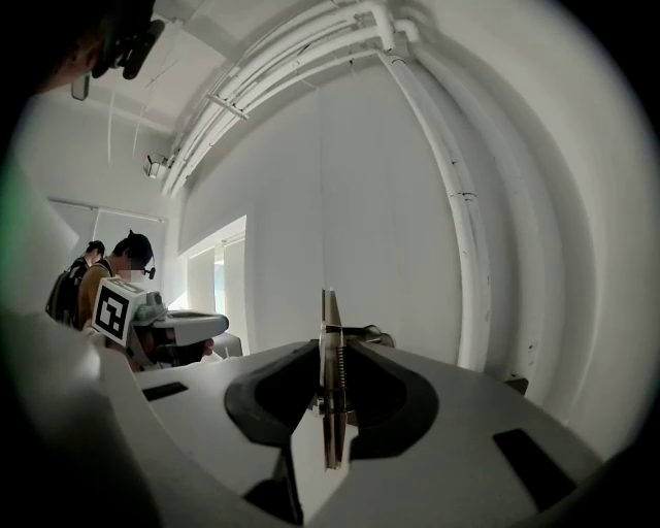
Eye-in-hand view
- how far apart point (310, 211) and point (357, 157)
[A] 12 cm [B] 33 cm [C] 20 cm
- [B] 33 cm
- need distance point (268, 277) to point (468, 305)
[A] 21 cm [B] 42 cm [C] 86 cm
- [C] 86 cm
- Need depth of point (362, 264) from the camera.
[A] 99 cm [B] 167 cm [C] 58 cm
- [C] 58 cm
